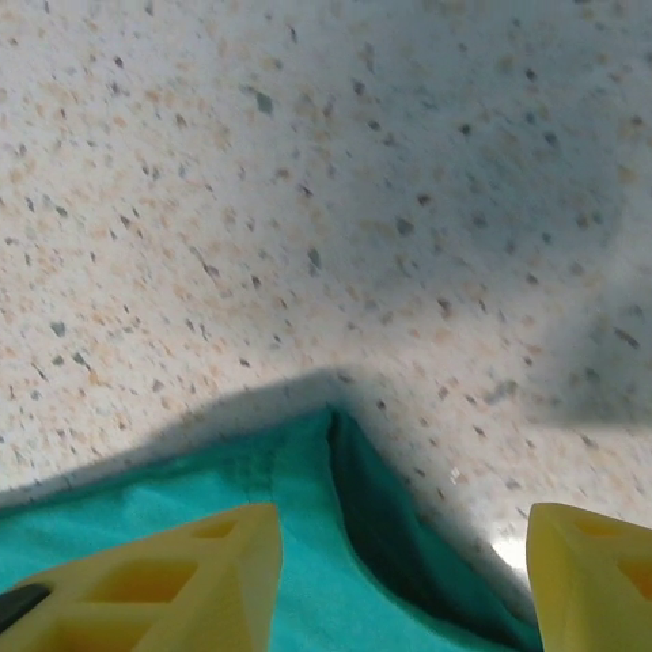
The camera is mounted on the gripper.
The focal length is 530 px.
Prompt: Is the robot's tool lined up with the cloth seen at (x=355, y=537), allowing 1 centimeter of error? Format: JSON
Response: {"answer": false}

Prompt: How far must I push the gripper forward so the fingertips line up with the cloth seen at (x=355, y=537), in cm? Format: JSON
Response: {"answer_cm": 2}

